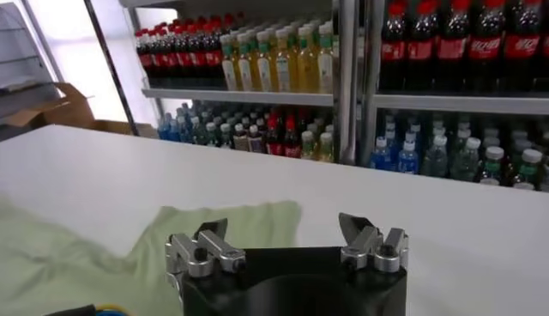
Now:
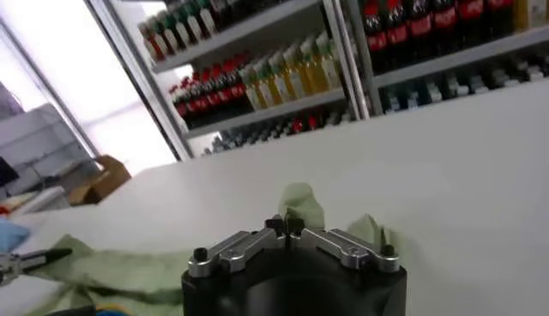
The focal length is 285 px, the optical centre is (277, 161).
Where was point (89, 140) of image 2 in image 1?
[54, 60]
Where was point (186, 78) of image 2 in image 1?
[163, 24]
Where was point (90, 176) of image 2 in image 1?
[48, 100]
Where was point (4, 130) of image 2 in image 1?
out of view
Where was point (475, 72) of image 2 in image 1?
[493, 124]
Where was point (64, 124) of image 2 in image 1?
[28, 34]
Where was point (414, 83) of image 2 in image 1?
[420, 114]
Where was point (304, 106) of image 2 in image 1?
[286, 102]
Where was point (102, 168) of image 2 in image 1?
[62, 96]
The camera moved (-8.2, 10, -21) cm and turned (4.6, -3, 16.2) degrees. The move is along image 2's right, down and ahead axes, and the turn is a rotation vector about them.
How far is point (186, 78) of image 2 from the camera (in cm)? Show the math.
Same point in image 1: (163, 24)
Lens distortion: small
Without the rotation = (163, 24) rotated by (-4.6, 3, -16.2) degrees = (154, 86)
Parallax in x = 154 - 186 = -32 px
Pixels from centre = 154 - 277 = -123 px
Depth = (focal length · move right - pixels from centre · move ahead) / parallax = (285 · (-8.2) - (-123) · (-21)) / (-32) = (-2337 - 2583) / (-32) = -4920 / (-32) = 153.8 cm
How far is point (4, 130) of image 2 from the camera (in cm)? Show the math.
Same point in image 1: out of view, so can't triangulate
Depth by eye ≈ 259.4 cm
